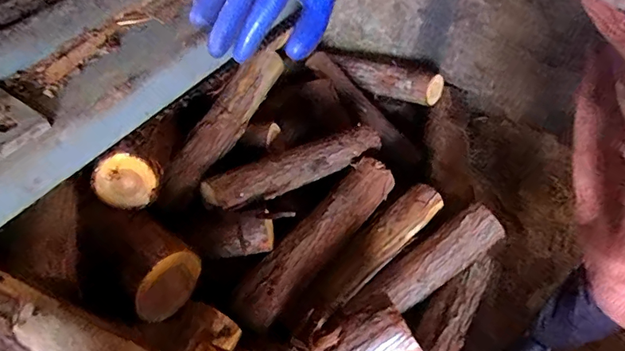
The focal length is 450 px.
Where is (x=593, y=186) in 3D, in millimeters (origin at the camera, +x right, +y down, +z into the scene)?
(416, 17, 696)

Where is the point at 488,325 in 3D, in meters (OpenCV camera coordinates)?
(0.465, 0.400, 1.237)

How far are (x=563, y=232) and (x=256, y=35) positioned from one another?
1163 mm

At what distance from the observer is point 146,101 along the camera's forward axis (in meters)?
0.372

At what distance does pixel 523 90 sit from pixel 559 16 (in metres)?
0.254

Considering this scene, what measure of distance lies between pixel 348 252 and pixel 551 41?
0.815 metres

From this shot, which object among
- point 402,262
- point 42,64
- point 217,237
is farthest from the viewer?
point 402,262

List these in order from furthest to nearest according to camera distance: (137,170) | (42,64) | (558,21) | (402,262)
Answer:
(558,21) > (402,262) > (137,170) > (42,64)

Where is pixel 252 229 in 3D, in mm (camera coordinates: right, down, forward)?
(-129, 113, 951)

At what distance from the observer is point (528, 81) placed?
1.384m

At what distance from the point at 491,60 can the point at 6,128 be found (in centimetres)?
138.3

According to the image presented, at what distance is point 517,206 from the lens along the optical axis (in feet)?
4.421

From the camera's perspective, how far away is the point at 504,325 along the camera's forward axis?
122.8 centimetres

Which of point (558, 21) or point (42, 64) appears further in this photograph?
point (558, 21)

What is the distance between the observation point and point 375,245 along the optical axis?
1077 millimetres

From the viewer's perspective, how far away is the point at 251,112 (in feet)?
3.692

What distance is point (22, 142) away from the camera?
0.309 metres

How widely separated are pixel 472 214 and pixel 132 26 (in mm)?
885

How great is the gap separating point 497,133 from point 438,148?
189 millimetres

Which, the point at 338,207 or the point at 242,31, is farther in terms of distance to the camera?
the point at 338,207

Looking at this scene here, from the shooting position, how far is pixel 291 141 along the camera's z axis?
138.7cm

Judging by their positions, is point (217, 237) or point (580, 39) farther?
point (580, 39)

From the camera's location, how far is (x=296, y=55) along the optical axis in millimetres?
425
